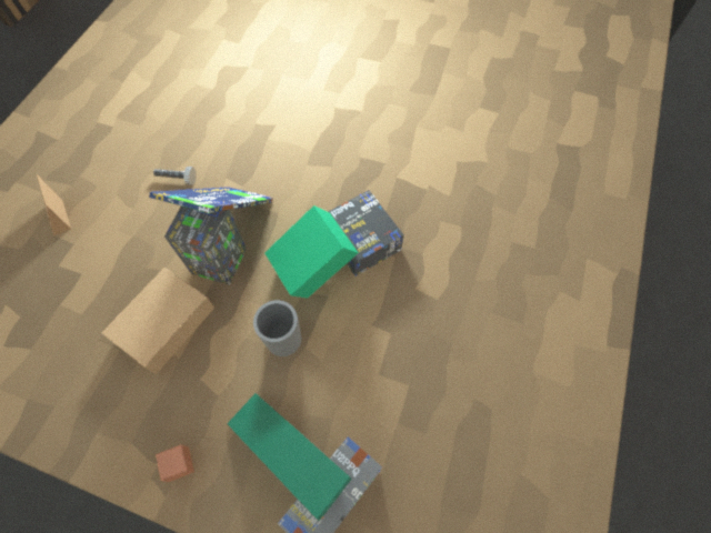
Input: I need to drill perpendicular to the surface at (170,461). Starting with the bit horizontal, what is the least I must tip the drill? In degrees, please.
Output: 90 deg
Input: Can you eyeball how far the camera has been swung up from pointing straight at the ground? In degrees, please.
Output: 26 deg
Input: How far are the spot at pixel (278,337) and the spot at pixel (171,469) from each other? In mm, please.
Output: 198 mm
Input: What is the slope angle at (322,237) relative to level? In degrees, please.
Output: 31 deg
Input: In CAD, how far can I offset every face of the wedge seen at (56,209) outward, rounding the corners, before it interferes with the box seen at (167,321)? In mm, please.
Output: 188 mm
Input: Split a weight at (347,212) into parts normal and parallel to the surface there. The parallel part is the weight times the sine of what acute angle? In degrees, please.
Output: 0 deg
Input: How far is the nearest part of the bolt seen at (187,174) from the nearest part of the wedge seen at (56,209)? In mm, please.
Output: 142 mm
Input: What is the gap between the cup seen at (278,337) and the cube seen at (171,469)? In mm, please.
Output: 148 mm
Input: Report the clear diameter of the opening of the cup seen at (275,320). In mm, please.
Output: 46 mm
